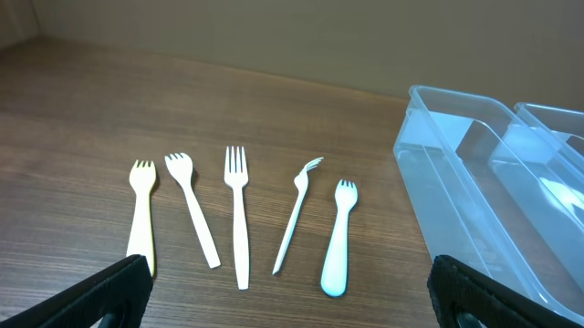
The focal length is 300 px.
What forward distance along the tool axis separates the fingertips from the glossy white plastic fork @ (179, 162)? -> Around 235 millimeters to go.
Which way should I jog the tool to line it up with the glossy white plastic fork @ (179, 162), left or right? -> Left!
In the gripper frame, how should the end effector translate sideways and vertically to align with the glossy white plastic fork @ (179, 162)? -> Move 129 millimeters left and 75 millimeters down.
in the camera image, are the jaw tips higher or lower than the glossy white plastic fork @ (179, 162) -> The jaw tips are lower in the camera image.
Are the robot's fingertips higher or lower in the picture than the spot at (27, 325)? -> The robot's fingertips are higher in the picture.
